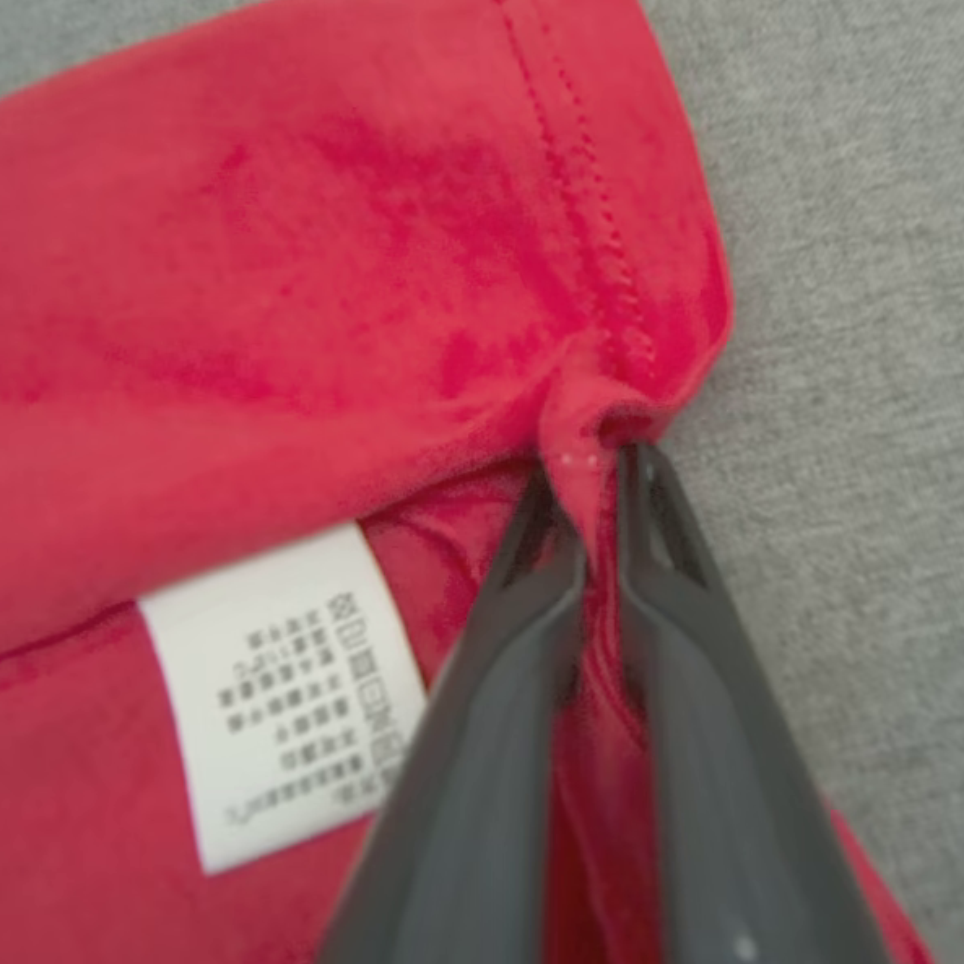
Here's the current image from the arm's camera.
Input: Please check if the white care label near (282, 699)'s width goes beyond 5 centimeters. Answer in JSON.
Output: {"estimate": false}
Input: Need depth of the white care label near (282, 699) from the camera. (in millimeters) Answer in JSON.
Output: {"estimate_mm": 86}
